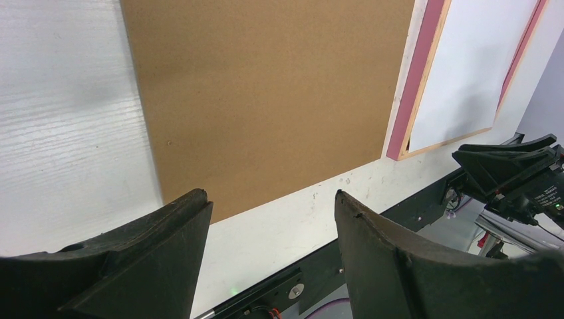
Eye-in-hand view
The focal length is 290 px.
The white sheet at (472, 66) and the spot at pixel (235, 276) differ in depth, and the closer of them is the spot at pixel (235, 276).
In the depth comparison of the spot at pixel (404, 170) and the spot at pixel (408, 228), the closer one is the spot at pixel (404, 170).
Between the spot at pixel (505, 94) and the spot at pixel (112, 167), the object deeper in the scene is the spot at pixel (505, 94).
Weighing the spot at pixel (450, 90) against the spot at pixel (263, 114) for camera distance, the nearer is the spot at pixel (263, 114).
